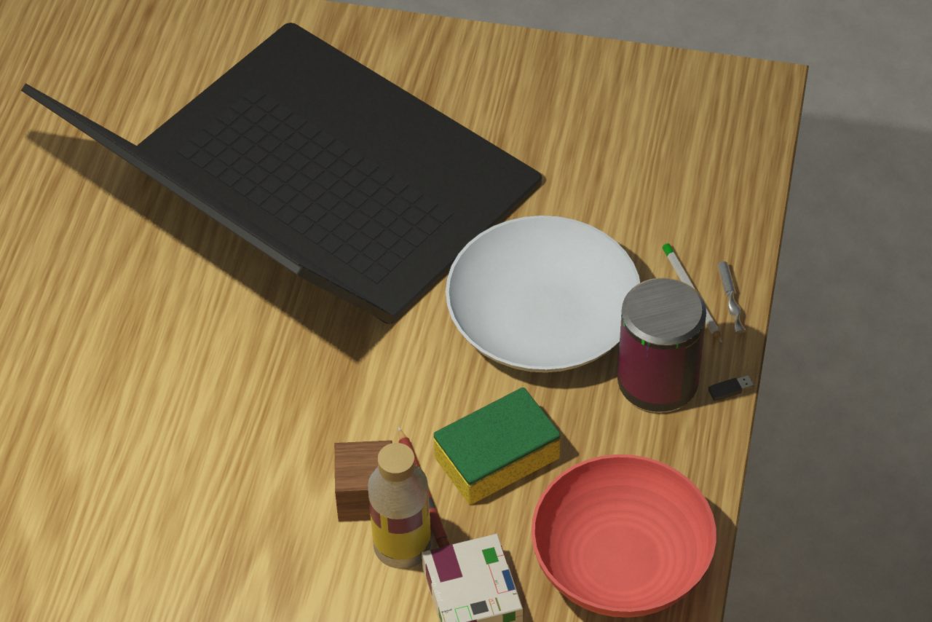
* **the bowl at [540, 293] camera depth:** 2.13 metres
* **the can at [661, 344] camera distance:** 1.96 metres
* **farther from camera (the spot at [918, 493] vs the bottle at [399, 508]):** The spot at [918, 493]
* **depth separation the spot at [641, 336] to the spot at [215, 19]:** 0.40 metres
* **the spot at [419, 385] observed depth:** 2.07 metres
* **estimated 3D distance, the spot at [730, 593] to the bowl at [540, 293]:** 0.83 metres
